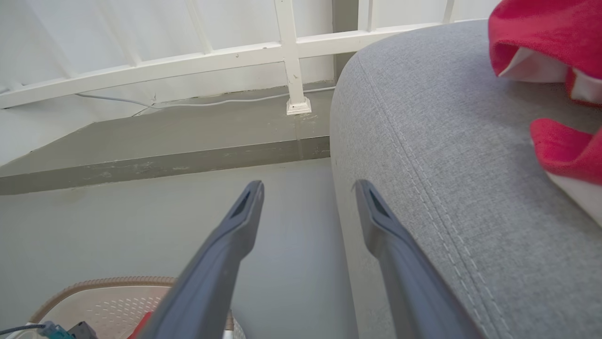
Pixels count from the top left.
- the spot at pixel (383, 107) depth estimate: 208 mm
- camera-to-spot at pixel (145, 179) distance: 650 mm
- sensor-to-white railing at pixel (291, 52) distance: 557 mm
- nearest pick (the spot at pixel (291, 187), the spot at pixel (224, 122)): The spot at pixel (291, 187)
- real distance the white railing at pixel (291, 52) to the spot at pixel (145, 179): 534 mm
